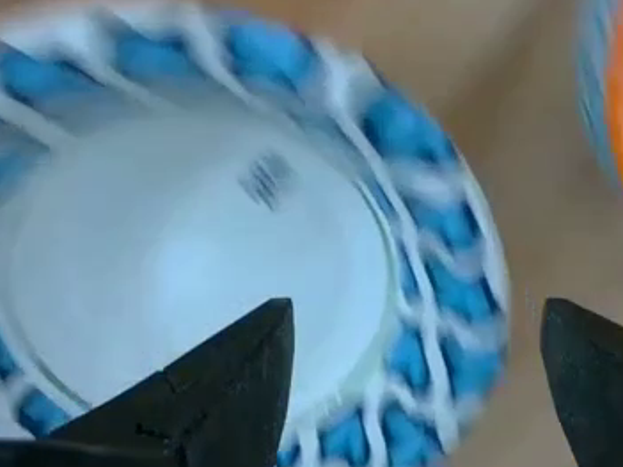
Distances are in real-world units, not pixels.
range point x=593, y=348 to point x=494, y=194: 119 millimetres
less depth (point x=231, y=39 vs point x=361, y=274): point x=231, y=39
point x=494, y=194 depth value: 195 millimetres
nearer to lens (point x=471, y=341 / point x=593, y=348): point x=593, y=348
range to point x=425, y=324: 184 millimetres
